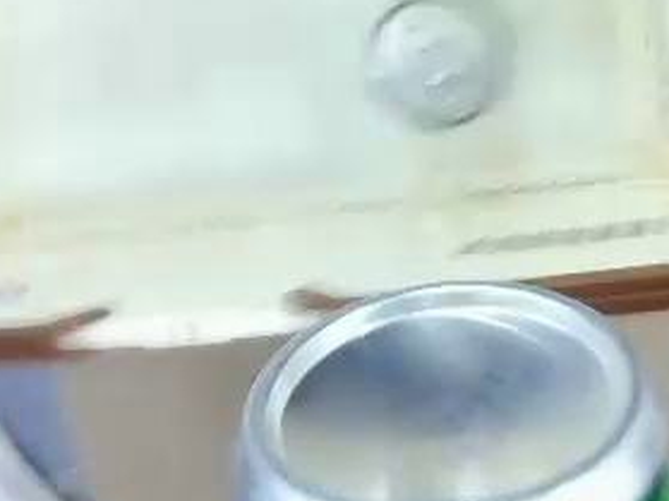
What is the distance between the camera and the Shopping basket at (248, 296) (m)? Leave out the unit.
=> 0.292
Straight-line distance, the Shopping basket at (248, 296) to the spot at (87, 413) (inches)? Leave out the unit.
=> 11.3
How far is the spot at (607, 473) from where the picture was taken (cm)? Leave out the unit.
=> 9.8
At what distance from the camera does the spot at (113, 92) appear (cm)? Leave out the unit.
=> 46.7
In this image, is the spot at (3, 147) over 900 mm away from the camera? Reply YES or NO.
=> NO
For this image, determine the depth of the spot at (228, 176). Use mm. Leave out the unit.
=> 467
